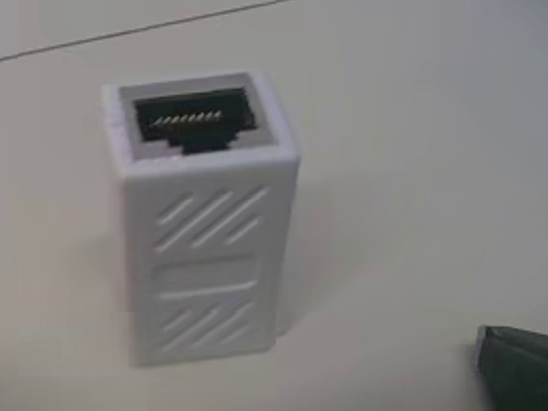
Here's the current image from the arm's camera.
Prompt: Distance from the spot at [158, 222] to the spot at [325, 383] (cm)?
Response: It's about 3.2 cm.

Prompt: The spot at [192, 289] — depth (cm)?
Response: It's 9.3 cm away.

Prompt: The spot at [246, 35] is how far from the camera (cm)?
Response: Depth: 16.1 cm.

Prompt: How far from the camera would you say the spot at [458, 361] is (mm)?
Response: It's about 107 mm away.

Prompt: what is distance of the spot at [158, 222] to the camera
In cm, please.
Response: Close to 8.7 cm.

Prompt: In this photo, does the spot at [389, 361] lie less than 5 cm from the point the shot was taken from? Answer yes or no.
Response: No

